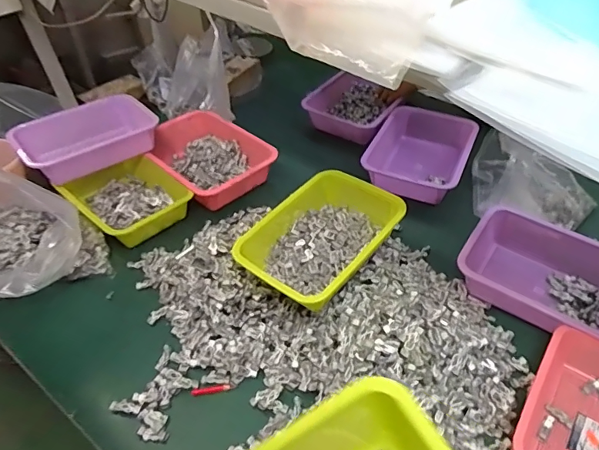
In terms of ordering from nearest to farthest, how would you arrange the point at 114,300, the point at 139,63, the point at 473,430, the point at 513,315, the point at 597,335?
the point at 473,430, the point at 597,335, the point at 513,315, the point at 114,300, the point at 139,63

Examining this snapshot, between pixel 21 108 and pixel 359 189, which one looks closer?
pixel 359 189

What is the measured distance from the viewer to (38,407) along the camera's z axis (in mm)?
1382

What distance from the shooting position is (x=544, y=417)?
2.100 ft

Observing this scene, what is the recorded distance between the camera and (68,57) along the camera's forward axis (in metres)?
2.028

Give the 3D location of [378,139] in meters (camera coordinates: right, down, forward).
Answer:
(0.190, -0.203, 1.076)

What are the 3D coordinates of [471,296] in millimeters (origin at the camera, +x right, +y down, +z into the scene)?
(314, 130, 799)

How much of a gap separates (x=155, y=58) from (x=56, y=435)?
1.072m

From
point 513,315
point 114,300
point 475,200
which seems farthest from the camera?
point 475,200

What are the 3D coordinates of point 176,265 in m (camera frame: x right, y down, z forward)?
(-0.223, 0.076, 0.871)

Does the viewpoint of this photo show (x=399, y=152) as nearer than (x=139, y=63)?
Yes

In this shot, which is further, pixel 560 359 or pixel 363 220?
pixel 363 220

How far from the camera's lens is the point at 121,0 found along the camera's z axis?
1.233 metres

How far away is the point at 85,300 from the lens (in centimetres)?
88.3

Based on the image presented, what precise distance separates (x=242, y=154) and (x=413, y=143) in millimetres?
431

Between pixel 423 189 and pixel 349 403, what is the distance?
70.4cm

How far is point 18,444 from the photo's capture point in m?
1.315

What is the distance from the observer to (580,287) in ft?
2.620

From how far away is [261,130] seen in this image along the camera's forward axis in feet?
4.535

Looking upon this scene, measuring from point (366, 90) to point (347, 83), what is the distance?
6.5 centimetres

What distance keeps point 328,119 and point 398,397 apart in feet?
2.978

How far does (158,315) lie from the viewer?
31.93 inches

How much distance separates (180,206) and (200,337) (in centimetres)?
30.3
